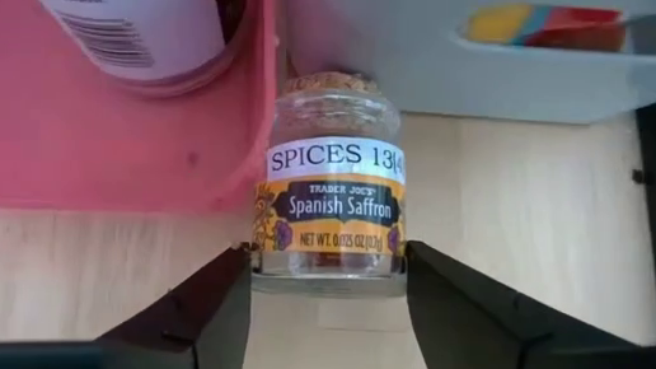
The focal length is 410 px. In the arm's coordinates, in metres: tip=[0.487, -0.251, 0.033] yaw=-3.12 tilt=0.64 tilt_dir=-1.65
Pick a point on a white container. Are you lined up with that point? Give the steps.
White container: pixel (126, 14)
Where the gripper would land if lowered straight down: (327, 256)
Gap right in the image ≈ -0.049 m
Gap up in the image ≈ 0.049 m
Image right, in the arm's axes = (cos(yaw), sin(yaw)) = (cos(-3.12), sin(-3.12)) = (-1.000, -0.022)
Image up, in the arm's axes = (-sin(yaw), cos(yaw)) = (0.022, -1.000)
Move = gap right × image right + gap up × image up = -0.049 × (-1.000, -0.022) + 0.049 × (0.022, -1.000) = (0.050, -0.048) m
Goal = tip + move = (0.487, -0.251) + (0.050, -0.048) = (0.537, -0.299) m
Length of the move = √(0.050² + (-0.048)²) = 0.069 m
Lined up (within 0.02 m)? 0.069 ≥ 0.02, so no
